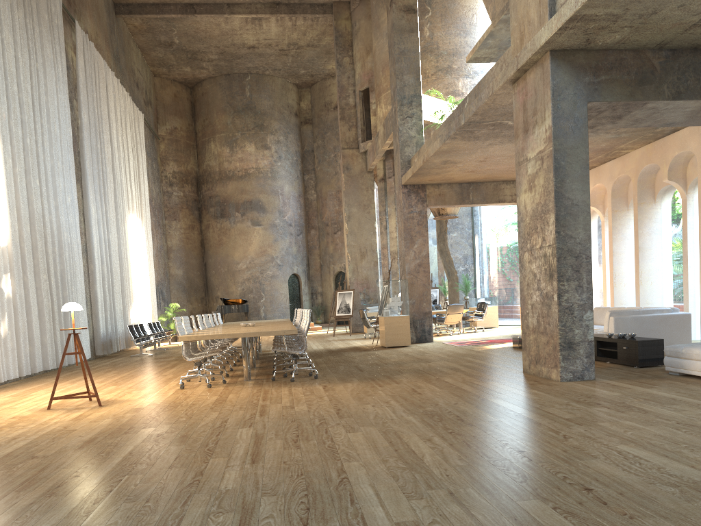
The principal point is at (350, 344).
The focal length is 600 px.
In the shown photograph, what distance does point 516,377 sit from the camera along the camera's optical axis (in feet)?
25.7

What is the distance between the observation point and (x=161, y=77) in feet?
88.0

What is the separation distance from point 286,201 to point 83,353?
21635mm

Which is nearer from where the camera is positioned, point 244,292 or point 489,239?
point 489,239

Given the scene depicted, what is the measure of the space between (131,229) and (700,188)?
1624 centimetres

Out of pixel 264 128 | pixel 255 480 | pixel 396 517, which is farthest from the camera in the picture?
pixel 264 128

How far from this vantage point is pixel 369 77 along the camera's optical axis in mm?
20455

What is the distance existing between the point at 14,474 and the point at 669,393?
5868mm

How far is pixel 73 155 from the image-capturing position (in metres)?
14.6

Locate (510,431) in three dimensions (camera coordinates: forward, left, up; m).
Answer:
(4.76, -1.27, -0.69)

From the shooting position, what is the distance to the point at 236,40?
2350cm

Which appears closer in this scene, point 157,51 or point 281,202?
point 157,51

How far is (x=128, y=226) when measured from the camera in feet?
63.9

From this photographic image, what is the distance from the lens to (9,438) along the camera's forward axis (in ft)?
18.4

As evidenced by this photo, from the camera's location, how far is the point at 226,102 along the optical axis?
2697 centimetres

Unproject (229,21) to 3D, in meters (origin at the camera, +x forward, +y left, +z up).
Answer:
(21.96, 4.41, 11.78)

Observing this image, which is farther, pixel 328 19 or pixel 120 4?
pixel 328 19

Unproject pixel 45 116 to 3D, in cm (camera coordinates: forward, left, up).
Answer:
(1294, 656, 491)

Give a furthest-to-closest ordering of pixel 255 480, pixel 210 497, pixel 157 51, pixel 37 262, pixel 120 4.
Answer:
pixel 157 51 → pixel 120 4 → pixel 37 262 → pixel 255 480 → pixel 210 497

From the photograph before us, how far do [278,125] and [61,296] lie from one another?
56.5 feet

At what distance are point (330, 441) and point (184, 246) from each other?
24.7m

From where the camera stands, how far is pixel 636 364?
26.4 ft

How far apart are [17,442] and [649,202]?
12025mm
